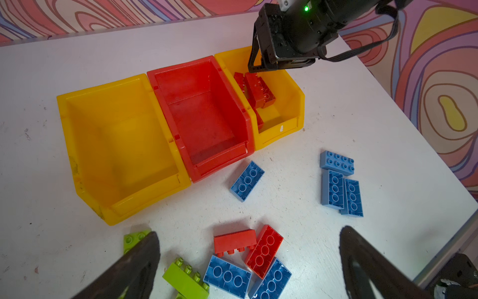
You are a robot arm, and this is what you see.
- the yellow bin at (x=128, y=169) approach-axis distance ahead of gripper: 18.0 cm
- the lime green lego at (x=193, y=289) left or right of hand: Left
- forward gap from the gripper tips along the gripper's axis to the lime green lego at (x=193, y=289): 5.8 cm
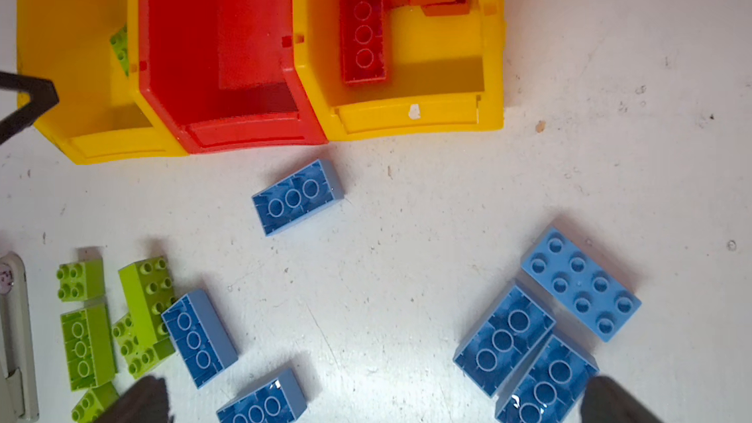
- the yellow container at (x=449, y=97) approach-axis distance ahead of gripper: 19.9 cm
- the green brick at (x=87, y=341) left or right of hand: Left
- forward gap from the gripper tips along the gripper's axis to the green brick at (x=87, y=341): 22.6 cm
